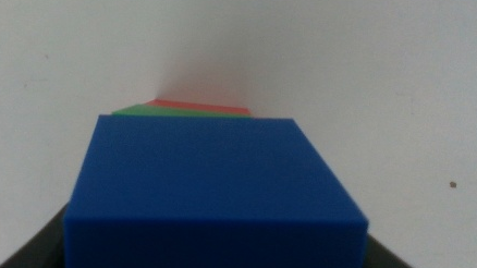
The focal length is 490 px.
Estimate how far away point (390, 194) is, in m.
0.253
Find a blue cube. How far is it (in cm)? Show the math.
Location: (211, 210)
Edges: (66, 210), (359, 210)
Apparent size = 359 − 66 = 293 px
True size ≈ 5.9 cm
Depth = focal length × true size / apparent size = 490 × 5.9 / 293 = 9.9 cm
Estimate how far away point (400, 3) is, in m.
0.248
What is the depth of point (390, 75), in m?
0.251
